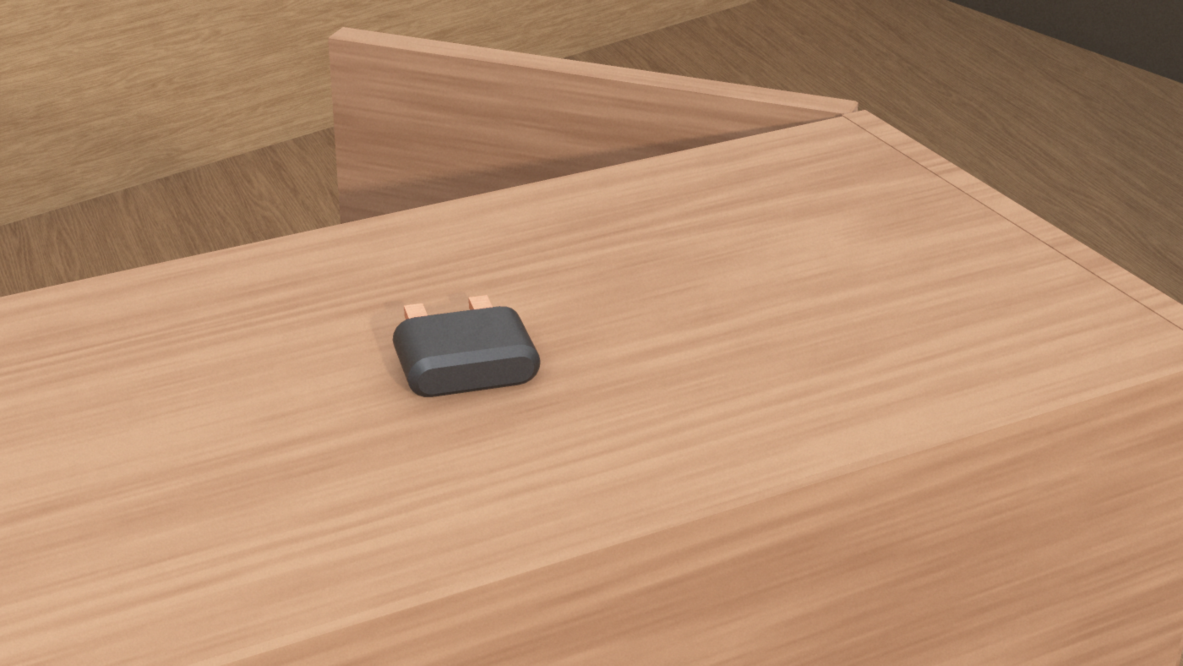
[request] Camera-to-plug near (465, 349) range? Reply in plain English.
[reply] Estimated at 59.6 cm.
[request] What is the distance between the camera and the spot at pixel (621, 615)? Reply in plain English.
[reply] It's roughly 54.6 cm from the lens.
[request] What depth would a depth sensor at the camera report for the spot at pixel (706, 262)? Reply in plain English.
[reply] The depth is 68.0 cm.
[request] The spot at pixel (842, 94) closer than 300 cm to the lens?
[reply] No.
